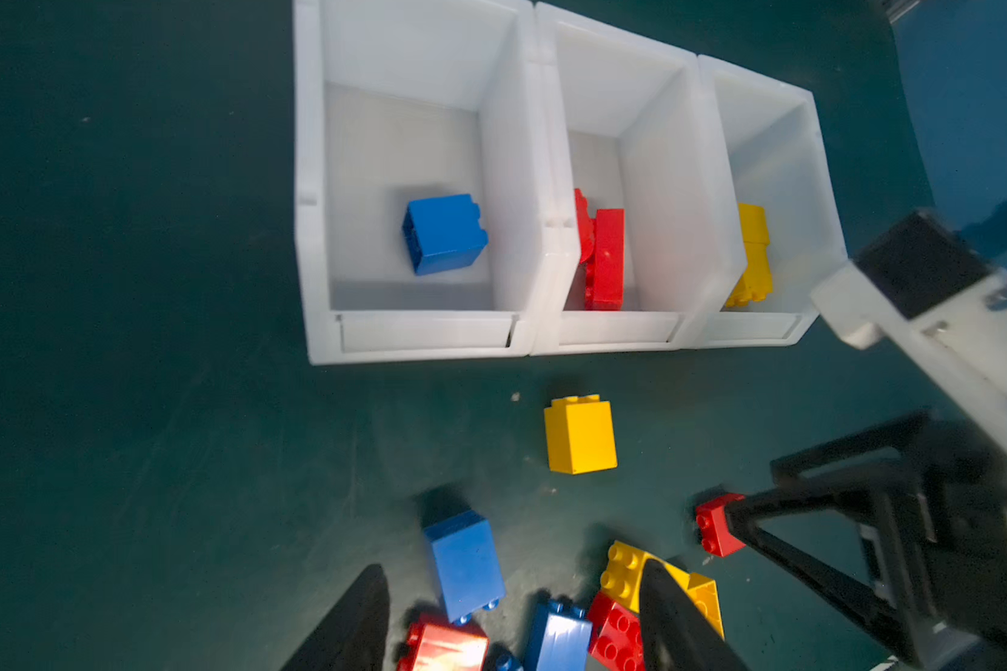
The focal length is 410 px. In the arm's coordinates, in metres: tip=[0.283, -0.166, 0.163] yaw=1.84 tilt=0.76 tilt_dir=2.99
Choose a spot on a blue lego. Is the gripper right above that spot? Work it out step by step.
Blue lego: pixel (443, 233)
Where the gripper would land: (413, 485)
Offset right in the image ~ 0.006 m
Offset up in the image ~ 0.131 m
Image right, in the arm's axes = (cos(yaw), sin(yaw)) = (cos(1.84), sin(1.84)) = (-0.266, 0.964)
Image up, in the arm's axes = (-sin(yaw), cos(yaw)) = (-0.964, -0.266)
Move = offset right * image right + offset up * image up = 0.006 * (-0.266, 0.964) + 0.131 * (-0.964, -0.266) = (-0.128, -0.029) m
Target = tip + move = (0.283, -0.166) + (-0.128, -0.029) = (0.155, -0.195) m
Distance to move = sqrt((-0.128)**2 + (-0.029)**2) = 0.131 m
Lined up (within 0.02 m)? 0.131 >= 0.02, so no
